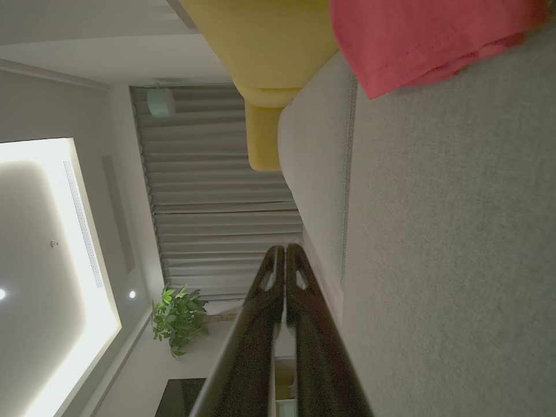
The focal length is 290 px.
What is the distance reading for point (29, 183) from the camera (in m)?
2.447

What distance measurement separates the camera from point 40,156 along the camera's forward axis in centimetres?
254.5

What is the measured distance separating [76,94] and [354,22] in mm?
3504

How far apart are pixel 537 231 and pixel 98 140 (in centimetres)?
381.3

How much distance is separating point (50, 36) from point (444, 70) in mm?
2140

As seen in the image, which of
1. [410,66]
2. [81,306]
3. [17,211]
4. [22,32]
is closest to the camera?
[410,66]

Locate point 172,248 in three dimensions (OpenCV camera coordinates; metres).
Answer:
(-1.475, 0.561, 4.007)

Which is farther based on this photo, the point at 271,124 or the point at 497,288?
the point at 271,124

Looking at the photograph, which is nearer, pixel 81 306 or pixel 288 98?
pixel 288 98

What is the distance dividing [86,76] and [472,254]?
3460 millimetres

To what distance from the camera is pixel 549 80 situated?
0.113 meters

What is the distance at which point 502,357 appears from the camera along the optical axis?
0.433 ft

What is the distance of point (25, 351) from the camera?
88.52 inches

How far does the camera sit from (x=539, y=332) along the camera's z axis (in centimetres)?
11.4

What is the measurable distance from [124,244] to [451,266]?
4.075 meters

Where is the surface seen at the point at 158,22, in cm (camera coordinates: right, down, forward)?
(-63.5, -99.1, 159.3)

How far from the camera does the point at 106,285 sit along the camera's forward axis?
3.234 metres

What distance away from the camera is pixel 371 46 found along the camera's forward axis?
198 millimetres

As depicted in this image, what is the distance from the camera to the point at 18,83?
2.208 metres

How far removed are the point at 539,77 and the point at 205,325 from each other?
399.6cm

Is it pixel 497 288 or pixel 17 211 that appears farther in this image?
pixel 17 211

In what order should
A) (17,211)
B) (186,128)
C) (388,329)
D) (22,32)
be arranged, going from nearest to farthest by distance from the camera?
(388,329) < (22,32) < (17,211) < (186,128)

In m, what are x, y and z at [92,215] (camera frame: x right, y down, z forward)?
(-1.980, 0.080, 3.070)
